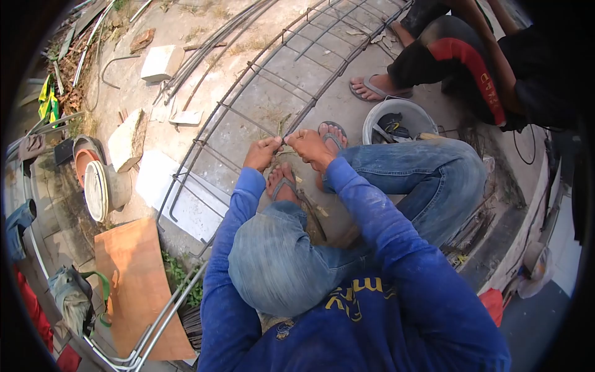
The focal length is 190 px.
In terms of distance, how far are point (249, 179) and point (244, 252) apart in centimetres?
22.5

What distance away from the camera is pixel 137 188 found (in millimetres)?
617

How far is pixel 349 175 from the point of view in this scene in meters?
0.36

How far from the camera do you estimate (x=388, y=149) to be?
15.94 inches

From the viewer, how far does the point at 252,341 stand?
0.758ft

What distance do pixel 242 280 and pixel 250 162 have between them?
0.29m

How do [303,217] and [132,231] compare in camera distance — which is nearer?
[303,217]

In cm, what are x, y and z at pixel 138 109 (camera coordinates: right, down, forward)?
(-70.1, -38.9, 56.2)

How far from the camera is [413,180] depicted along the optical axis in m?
0.34

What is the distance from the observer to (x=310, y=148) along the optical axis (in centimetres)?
41.0

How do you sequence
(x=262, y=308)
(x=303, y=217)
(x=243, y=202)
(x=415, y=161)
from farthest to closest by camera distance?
(x=303, y=217), (x=243, y=202), (x=415, y=161), (x=262, y=308)

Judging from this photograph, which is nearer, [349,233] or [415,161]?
[415,161]

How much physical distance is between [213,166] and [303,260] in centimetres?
60.4

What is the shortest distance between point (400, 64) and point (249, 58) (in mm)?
553

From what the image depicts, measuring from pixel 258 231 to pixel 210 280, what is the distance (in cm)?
18.0

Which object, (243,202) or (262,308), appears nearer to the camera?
(262,308)

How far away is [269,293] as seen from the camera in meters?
0.20

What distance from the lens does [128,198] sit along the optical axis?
2.206ft

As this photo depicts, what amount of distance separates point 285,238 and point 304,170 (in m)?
0.47

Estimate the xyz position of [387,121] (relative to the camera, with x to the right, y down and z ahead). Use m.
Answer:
(0.289, -0.236, 0.518)

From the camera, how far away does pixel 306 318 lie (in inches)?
9.67

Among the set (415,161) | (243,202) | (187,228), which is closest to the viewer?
(415,161)

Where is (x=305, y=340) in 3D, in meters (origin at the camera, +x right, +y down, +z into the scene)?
(0.013, 0.190, 0.198)
